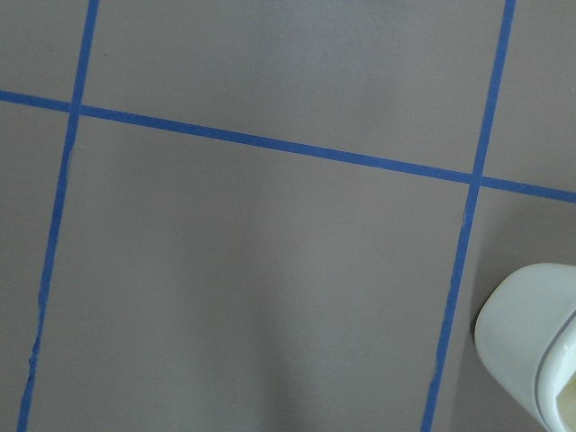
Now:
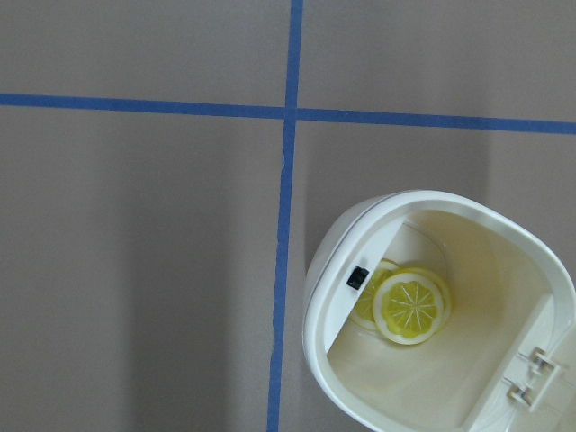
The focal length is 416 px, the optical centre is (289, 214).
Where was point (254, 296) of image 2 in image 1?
[424, 330]
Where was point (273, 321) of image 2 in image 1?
[437, 353]
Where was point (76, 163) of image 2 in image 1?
[288, 199]
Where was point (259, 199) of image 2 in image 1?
[440, 248]
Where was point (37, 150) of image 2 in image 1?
[256, 184]
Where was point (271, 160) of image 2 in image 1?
[454, 217]
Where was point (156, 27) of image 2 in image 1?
[373, 93]
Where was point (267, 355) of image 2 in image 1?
[428, 381]
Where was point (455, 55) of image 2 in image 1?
out of view
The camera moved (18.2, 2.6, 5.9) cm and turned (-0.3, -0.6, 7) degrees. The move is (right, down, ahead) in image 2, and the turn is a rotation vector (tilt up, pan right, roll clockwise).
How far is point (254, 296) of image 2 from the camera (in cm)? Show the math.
In image 1: (424, 330)
Lens distortion: small
With the camera's turn undone = (424, 330) rotated by (0.3, 0.6, -7) degrees = (442, 310)
Shift in x = 442 - 254 = 188 px
Pixels from centre = 442 - 289 = 153 px
Depth = (focal length * move right - pixels from centre * move ahead) / shift = (416 * 18.2 - 153 * 5.9) / 188 = (7571.2 - 902.7) / 188 = 6668.5 / 188 = 35.5 cm
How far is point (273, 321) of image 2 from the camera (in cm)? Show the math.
In image 1: (437, 353)
Lens distortion: small
With the camera's turn undone = (437, 353) rotated by (0.3, 0.6, -7) degrees = (457, 332)
Shift in x = 457 - 273 = 184 px
Pixels from centre = 457 - 289 = 168 px
Depth = (focal length * move right - pixels from centre * move ahead) / shift = (416 * 18.2 - 168 * 5.9) / 184 = (7571.2 - 991.2) / 184 = 6580 / 184 = 35.8 cm
